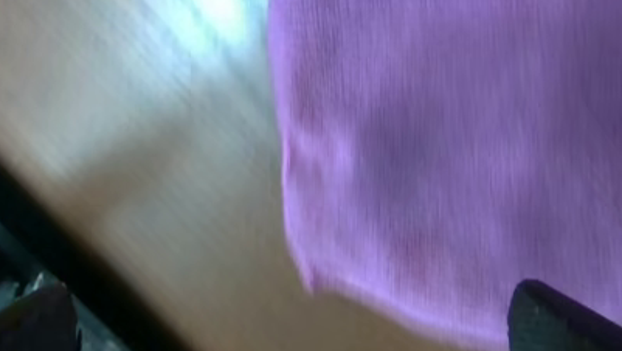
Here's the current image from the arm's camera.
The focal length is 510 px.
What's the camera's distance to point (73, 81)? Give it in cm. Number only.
18.2
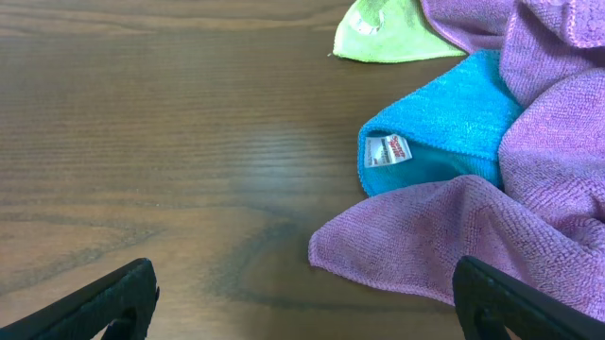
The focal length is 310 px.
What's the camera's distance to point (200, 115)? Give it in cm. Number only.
22.9
